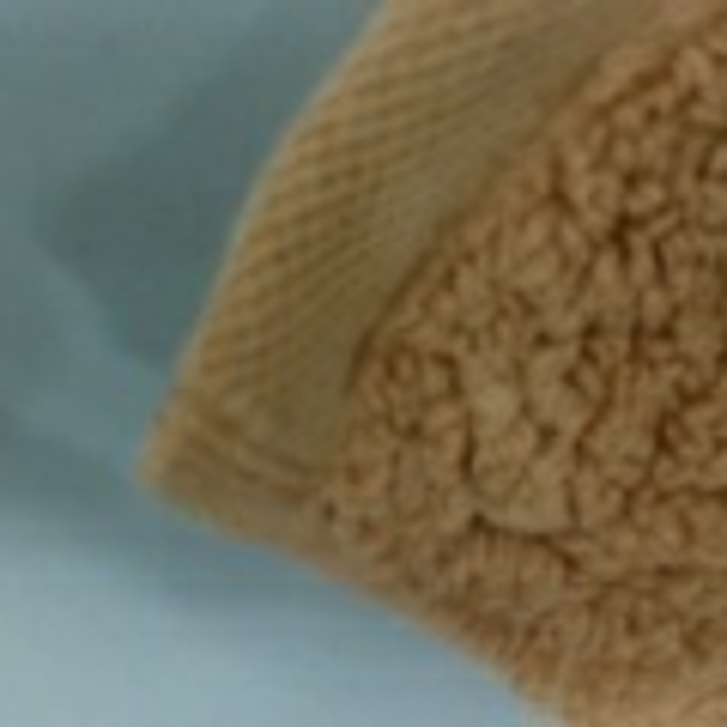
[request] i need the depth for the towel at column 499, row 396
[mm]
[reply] The towel at column 499, row 396 sits about 65 mm away.
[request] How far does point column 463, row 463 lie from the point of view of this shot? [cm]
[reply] About 6.7 cm from the camera.
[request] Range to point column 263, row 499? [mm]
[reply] Estimated at 63 mm.
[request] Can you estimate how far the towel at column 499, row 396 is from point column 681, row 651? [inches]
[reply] 1.1 in
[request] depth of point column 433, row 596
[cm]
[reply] Around 7.3 cm.
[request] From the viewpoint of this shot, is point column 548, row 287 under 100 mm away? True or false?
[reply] true
